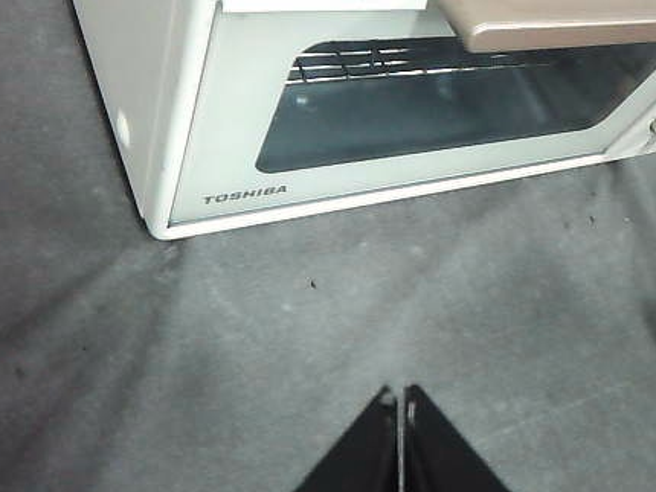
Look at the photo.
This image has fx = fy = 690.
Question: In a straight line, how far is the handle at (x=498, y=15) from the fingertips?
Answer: 16.2 cm

